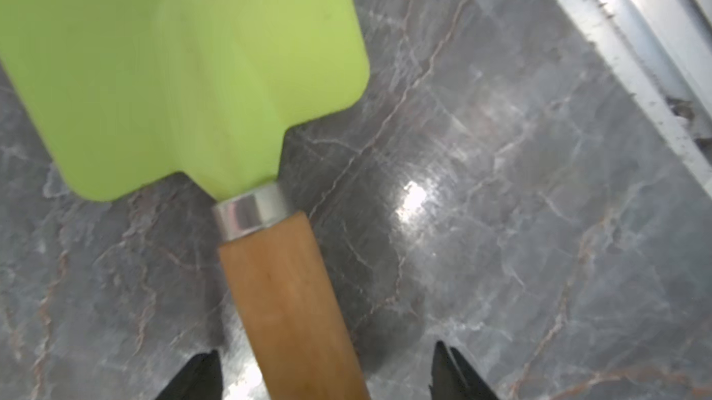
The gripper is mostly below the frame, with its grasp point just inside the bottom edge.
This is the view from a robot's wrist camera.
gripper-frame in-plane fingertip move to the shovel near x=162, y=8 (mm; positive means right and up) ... -34, 87
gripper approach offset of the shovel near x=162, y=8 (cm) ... 1.9
